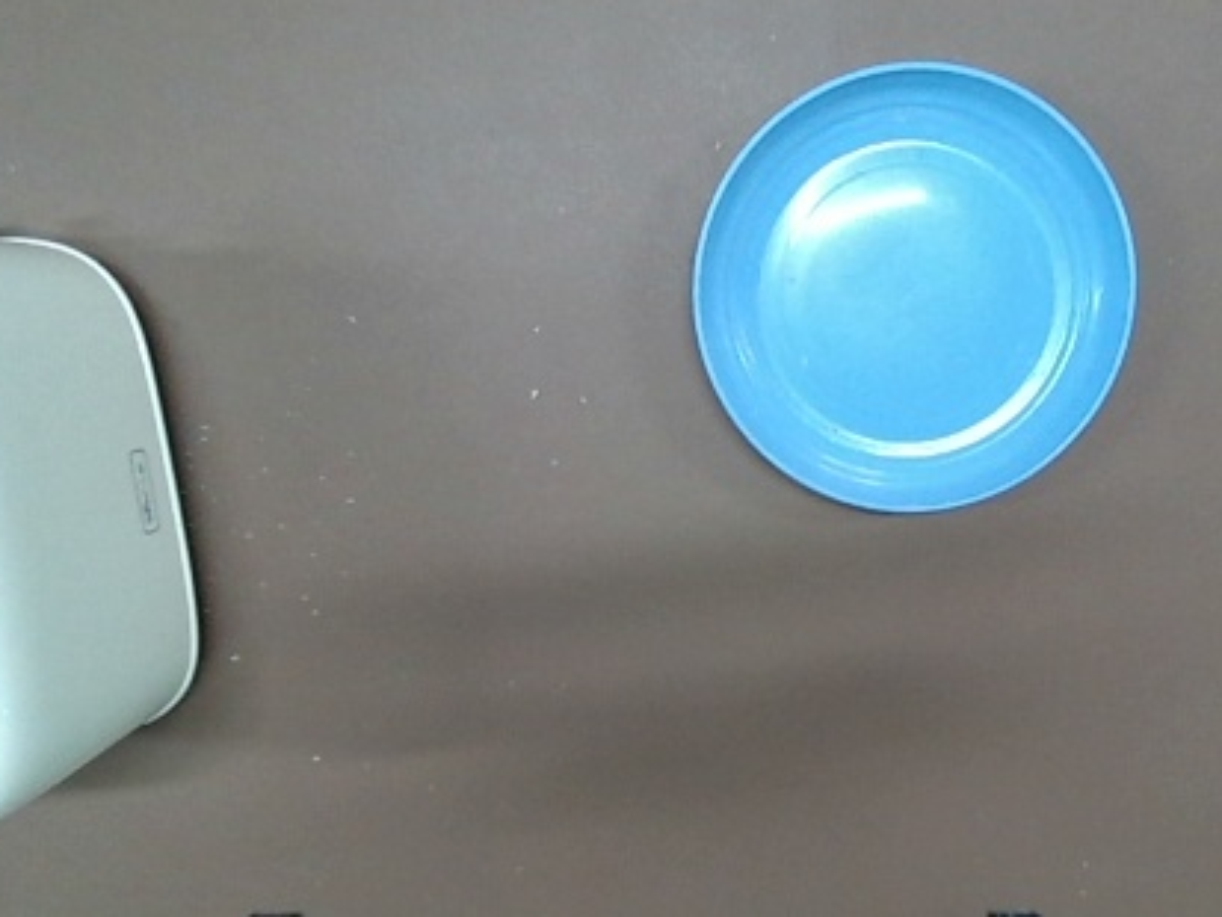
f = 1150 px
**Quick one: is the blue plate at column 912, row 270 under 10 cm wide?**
No.

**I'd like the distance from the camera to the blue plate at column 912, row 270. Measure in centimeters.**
52.5

